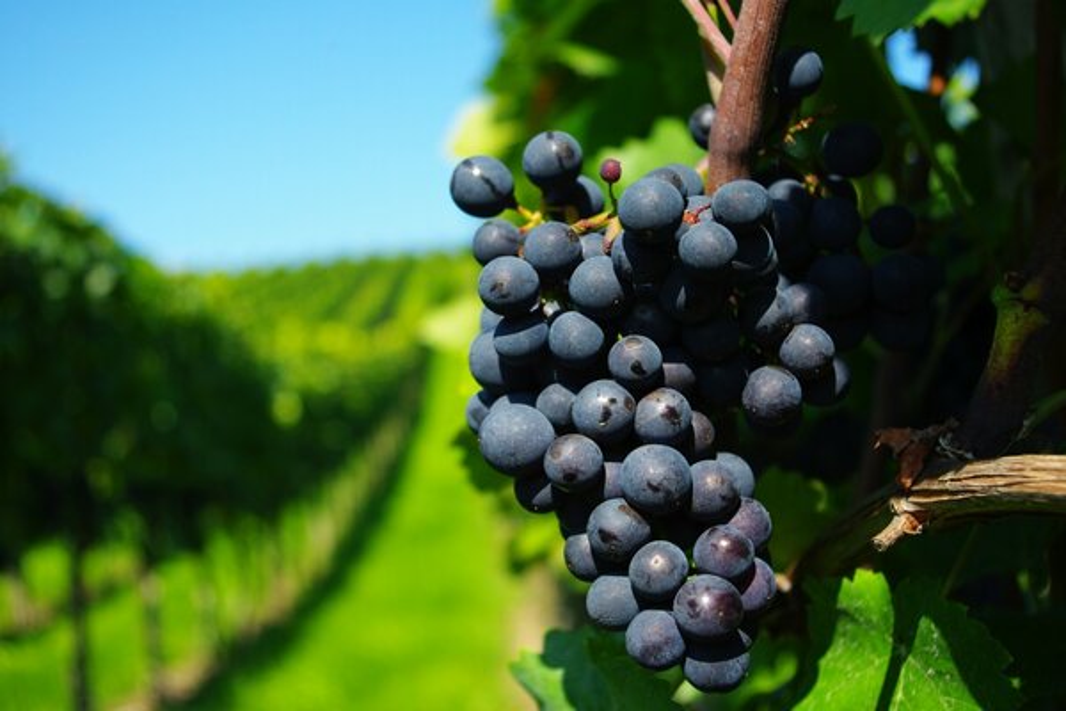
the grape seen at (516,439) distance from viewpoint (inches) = 14.2
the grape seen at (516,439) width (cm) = 1.5
